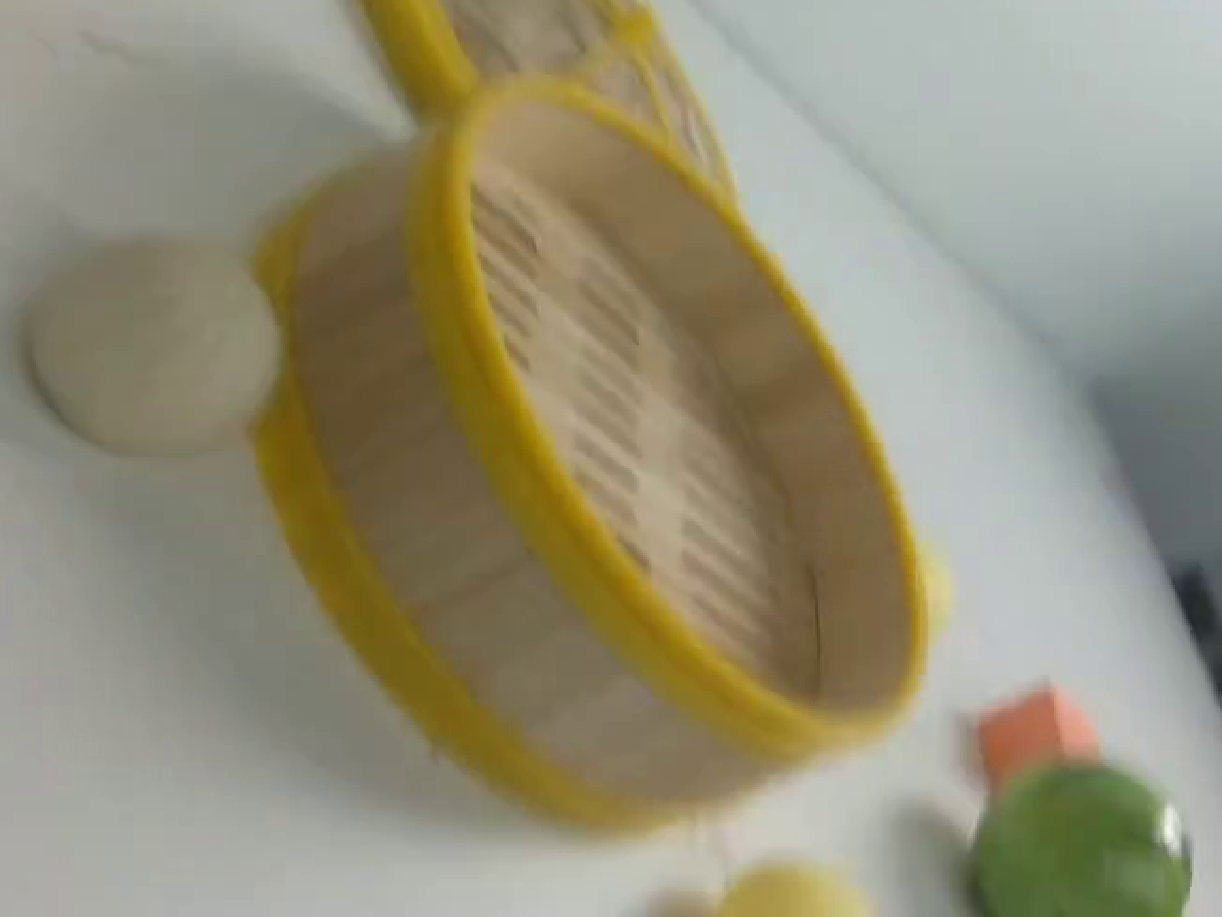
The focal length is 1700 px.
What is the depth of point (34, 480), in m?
0.33
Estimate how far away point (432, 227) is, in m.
0.41
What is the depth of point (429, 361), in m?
0.39
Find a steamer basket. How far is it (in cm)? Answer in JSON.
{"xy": [640, 391], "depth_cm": 50.9}
